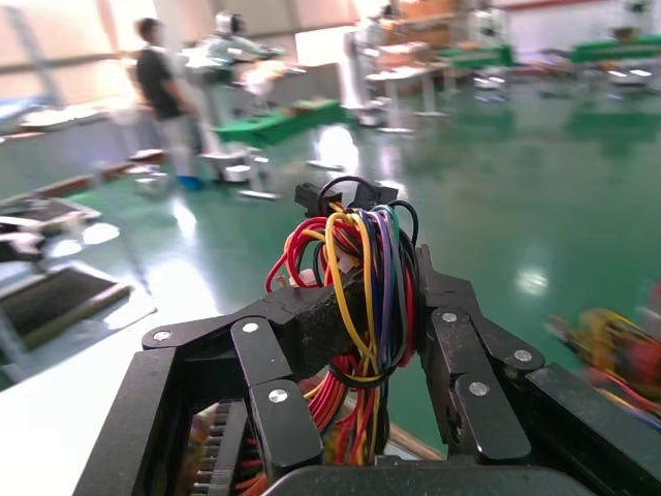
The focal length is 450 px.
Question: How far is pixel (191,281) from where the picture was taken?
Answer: roughly 287.6 centimeters

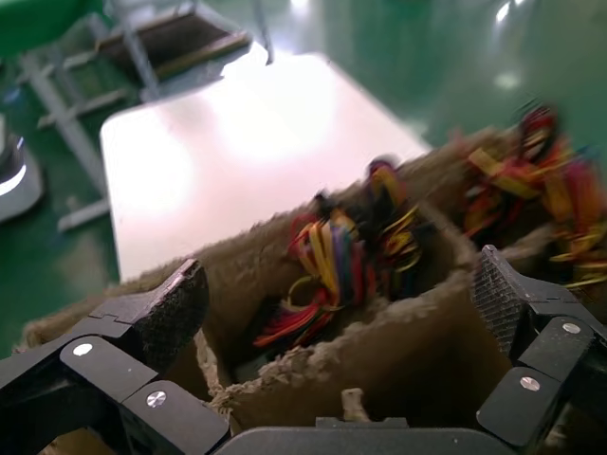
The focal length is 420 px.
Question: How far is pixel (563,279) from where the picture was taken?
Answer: roughly 29.0 centimeters

